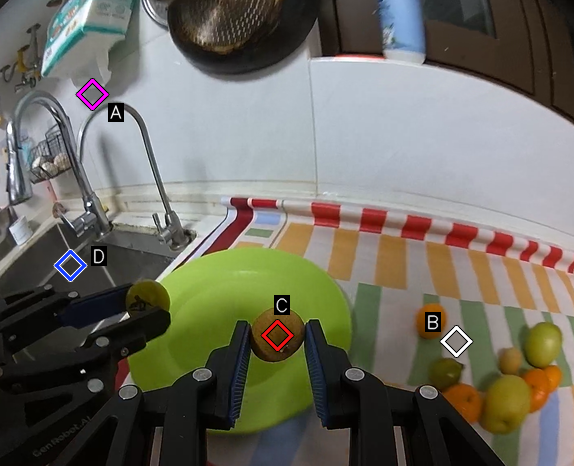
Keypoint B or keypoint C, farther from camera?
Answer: keypoint B
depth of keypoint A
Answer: 39.2 centimetres
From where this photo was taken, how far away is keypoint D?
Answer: 40.4 centimetres
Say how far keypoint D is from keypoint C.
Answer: 56.5 centimetres
